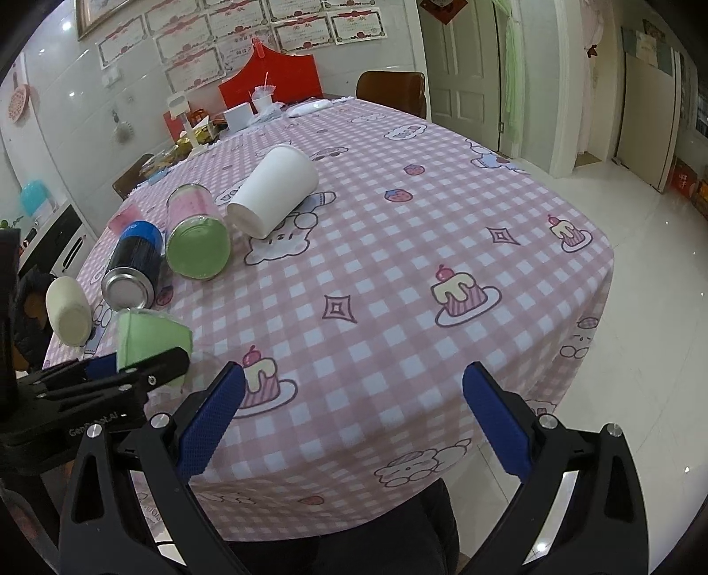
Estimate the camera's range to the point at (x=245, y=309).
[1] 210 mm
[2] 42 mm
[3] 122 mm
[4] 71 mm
[1]
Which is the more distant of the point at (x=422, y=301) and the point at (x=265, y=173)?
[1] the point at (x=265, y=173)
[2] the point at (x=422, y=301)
[1]
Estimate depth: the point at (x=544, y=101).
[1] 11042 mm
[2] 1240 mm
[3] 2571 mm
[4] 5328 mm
[2]
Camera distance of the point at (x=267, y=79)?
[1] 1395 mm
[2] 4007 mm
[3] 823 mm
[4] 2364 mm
[3]
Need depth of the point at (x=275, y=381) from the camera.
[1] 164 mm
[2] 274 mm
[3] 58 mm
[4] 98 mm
[1]
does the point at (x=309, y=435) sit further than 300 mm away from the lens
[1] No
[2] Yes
[1]
